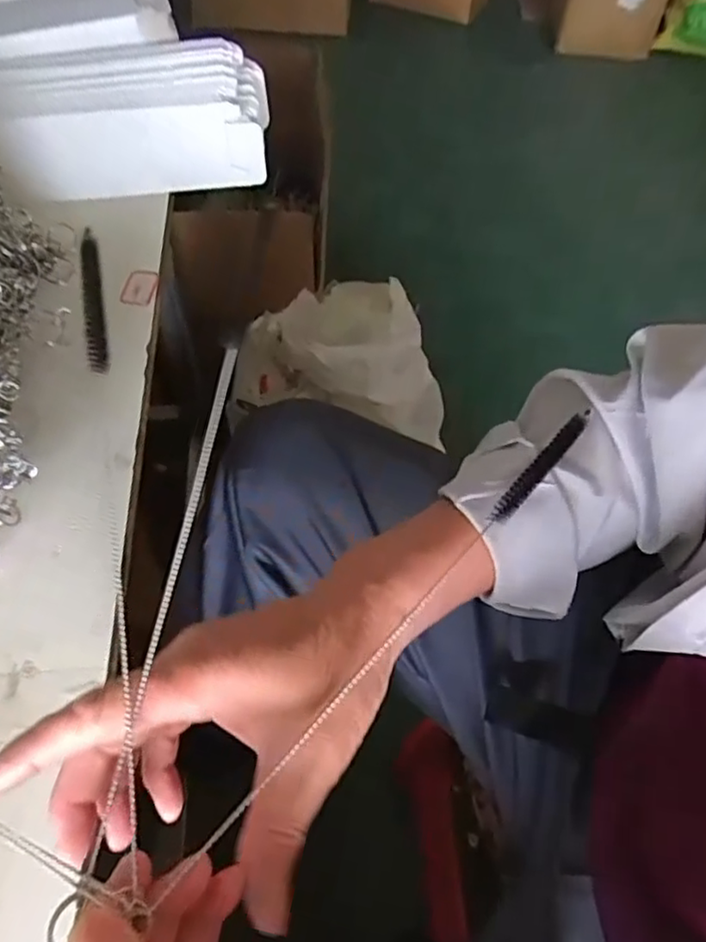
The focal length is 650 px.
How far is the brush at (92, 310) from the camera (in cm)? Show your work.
Edge pixels: (87, 227), (99, 373)
Real size parallel to the image plane ≈ 6.9 cm
Apparent size = √((99 - 87)² + (373 - 227)²) = 146 px
Depth = focal length × real size / apparent size = 650 × 6.9 / 146 = 30.7 cm
